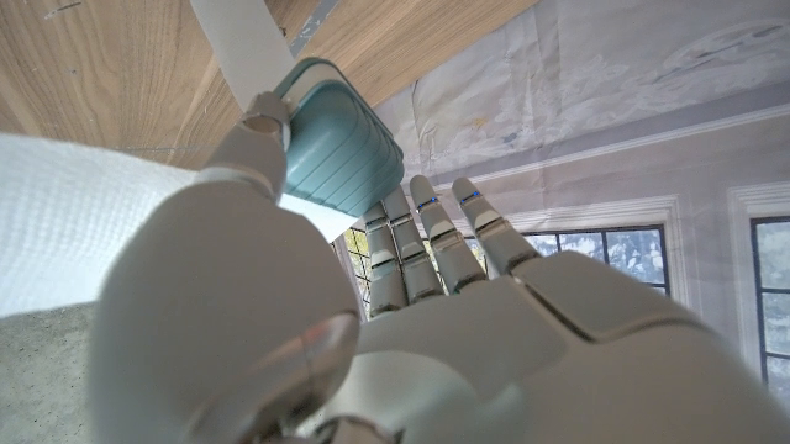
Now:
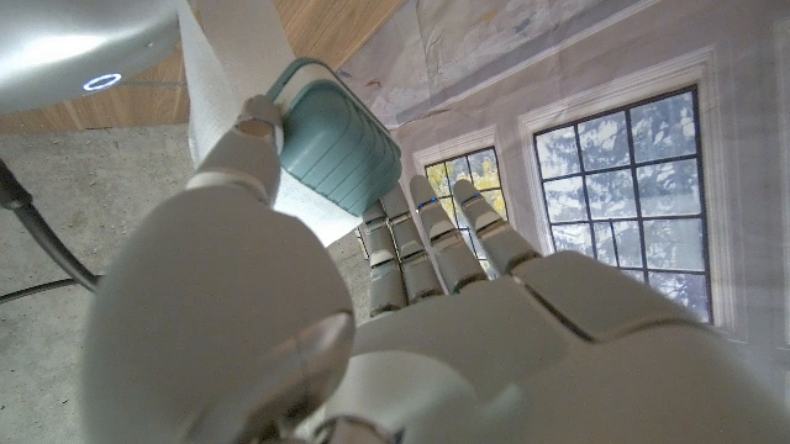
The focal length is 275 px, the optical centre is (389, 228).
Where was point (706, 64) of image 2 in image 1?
[670, 210]
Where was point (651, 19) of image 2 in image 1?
[623, 161]
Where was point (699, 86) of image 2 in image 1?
[665, 227]
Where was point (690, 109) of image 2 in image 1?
[658, 244]
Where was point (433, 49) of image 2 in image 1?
[427, 138]
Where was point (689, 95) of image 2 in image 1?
[656, 232]
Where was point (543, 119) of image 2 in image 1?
[528, 222]
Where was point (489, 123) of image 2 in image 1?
hidden
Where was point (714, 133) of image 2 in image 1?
[679, 270]
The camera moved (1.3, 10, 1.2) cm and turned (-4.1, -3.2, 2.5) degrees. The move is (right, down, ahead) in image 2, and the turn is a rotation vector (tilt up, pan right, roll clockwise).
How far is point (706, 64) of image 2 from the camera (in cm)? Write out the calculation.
In image 1: (670, 210)
Lens distortion: small, but non-square pixels can throw off triangulation
Depth ≈ 28.6 cm
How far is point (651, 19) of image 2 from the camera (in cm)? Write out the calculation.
In image 1: (623, 161)
Lens distortion: small, but non-square pixels can throw off triangulation
Depth ≈ 30.5 cm
